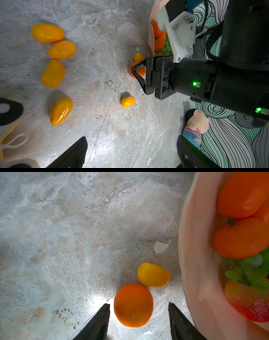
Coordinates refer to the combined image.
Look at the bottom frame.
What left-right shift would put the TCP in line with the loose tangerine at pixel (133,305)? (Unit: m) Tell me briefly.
It's 0.004 metres left.
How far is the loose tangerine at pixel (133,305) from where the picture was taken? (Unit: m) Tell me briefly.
I'd estimate 0.094 metres.
